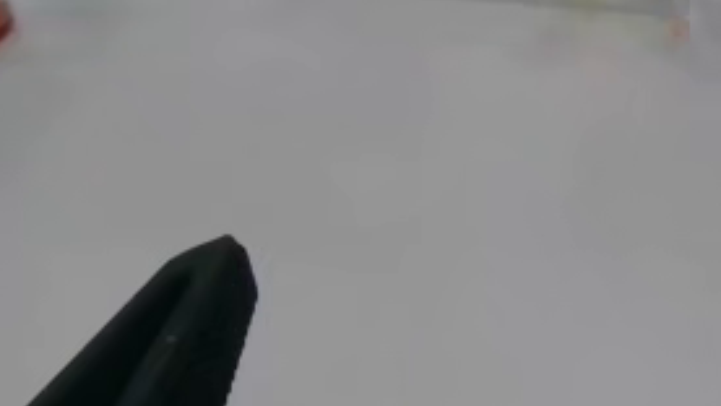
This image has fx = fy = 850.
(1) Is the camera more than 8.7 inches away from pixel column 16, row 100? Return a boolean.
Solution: true
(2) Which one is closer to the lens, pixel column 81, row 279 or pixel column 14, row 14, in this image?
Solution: It looks like pixel column 81, row 279 is nearer.
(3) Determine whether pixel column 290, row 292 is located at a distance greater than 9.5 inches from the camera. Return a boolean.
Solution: true
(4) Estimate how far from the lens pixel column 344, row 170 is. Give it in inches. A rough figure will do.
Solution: It's roughly 15 inches from the lens.
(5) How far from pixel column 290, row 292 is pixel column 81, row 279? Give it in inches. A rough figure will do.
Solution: Around 3 inches.
